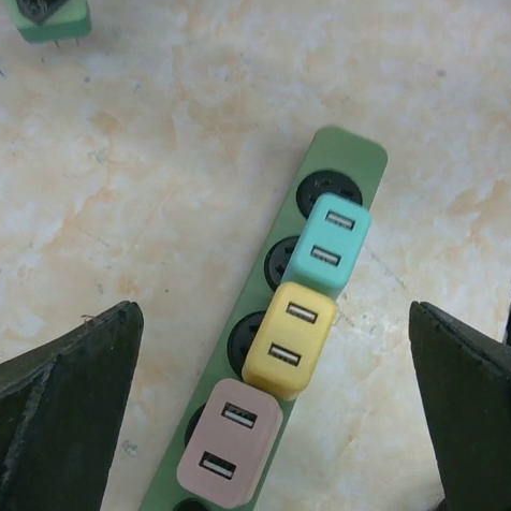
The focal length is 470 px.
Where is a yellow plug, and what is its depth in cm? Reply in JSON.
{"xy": [280, 363], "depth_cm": 17.5}
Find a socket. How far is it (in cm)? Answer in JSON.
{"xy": [223, 460], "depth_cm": 16.2}
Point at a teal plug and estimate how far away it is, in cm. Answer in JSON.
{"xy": [331, 242], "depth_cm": 19.5}
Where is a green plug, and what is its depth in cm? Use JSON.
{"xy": [68, 25], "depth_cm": 26.5}
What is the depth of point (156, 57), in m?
0.322
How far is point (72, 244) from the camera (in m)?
0.267
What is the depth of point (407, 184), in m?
0.299
